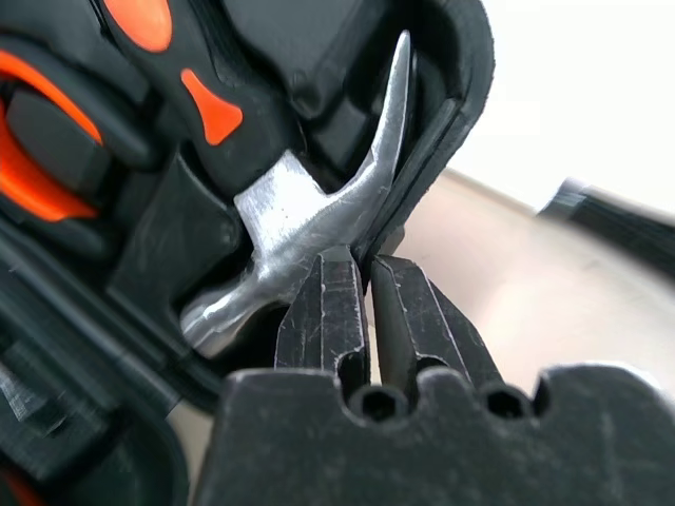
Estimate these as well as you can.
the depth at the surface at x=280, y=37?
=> 10.4cm.
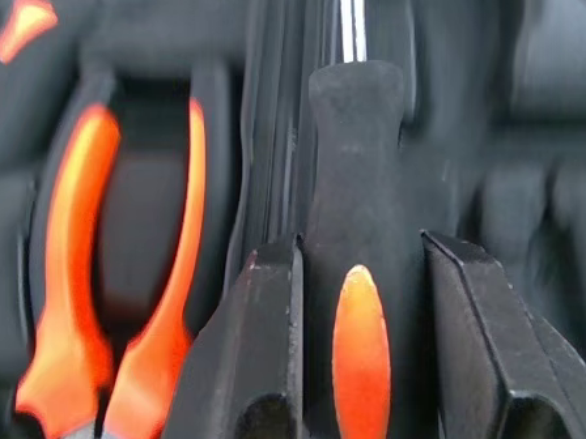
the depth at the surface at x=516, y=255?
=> 12.0cm.
